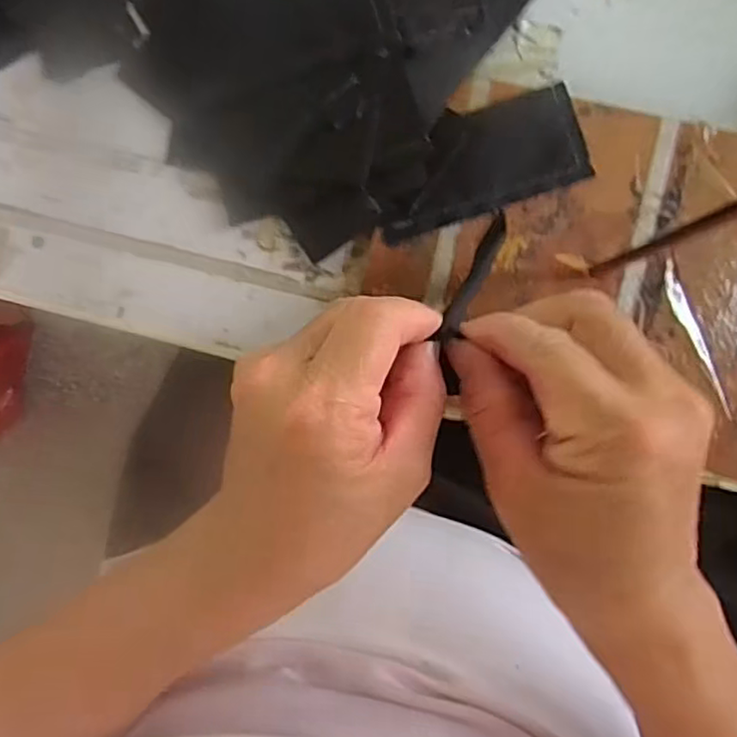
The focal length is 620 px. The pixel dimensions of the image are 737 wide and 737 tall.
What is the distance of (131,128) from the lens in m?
0.335

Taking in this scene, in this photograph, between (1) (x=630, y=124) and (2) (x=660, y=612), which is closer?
(2) (x=660, y=612)

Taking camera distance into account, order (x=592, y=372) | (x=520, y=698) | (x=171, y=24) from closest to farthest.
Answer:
(x=592, y=372) → (x=520, y=698) → (x=171, y=24)

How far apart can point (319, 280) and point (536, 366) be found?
0.571ft

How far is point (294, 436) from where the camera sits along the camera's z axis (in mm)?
173

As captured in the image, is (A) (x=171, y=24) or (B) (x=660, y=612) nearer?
(B) (x=660, y=612)

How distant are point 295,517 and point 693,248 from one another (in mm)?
266

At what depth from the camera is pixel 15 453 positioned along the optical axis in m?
1.110

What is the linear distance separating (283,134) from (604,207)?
0.175 meters

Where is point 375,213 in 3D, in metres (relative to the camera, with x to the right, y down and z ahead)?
(0.003, -0.084, 0.327)

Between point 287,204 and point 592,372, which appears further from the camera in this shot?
point 287,204

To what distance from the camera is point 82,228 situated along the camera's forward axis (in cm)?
33.9

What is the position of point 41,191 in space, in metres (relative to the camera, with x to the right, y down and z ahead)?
(-0.190, -0.103, 0.337)

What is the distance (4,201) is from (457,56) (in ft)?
0.872

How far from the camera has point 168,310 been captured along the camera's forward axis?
339 millimetres

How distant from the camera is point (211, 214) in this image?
1.107ft

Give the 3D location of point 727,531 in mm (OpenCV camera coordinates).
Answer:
(446, 201, 839)

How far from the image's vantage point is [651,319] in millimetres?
338

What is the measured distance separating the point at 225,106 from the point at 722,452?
32.2 cm

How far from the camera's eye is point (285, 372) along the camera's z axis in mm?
181

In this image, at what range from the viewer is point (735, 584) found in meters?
0.837

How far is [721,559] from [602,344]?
793 mm

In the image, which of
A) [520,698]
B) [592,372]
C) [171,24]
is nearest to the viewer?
[592,372]
